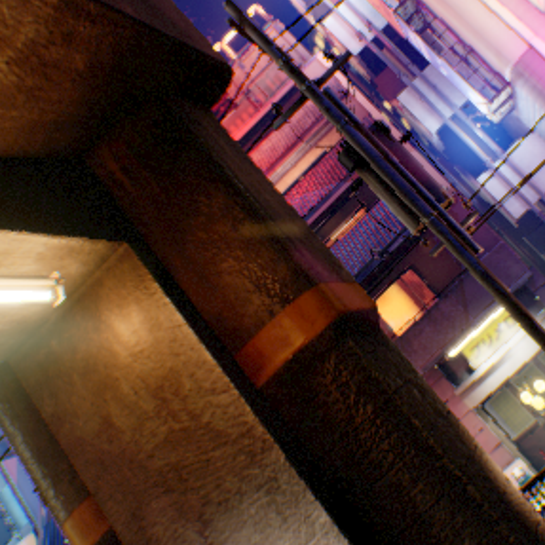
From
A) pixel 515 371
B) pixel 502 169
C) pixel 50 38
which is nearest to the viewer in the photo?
pixel 50 38

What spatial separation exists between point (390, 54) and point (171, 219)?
75.6 ft

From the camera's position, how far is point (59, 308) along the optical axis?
5.60 m

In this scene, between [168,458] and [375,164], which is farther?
[375,164]

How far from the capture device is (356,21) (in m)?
23.6

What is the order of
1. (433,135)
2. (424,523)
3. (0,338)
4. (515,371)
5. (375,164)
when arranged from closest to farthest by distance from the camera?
(424,523)
(0,338)
(375,164)
(515,371)
(433,135)

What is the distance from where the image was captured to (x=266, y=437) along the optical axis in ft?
15.7

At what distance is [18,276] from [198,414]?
1.68 meters

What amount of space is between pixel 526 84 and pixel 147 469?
1583cm

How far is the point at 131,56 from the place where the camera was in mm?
4967

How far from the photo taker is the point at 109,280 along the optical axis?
5421 millimetres

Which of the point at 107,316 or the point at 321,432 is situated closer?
the point at 321,432

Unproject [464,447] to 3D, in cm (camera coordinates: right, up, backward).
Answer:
(169, -150, -525)

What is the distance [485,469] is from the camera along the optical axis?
17.1ft

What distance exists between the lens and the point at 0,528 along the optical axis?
86.6 feet

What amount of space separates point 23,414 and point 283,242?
292 cm

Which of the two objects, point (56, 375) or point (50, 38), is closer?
point (50, 38)

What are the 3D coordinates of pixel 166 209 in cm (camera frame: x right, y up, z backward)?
(-90, 59, -560)

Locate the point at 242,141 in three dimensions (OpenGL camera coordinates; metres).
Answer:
(-1.16, 5.74, -26.25)

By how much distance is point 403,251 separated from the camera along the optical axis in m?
18.1

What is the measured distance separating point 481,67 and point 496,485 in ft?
57.1

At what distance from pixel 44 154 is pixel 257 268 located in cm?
200

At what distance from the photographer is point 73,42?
426 centimetres
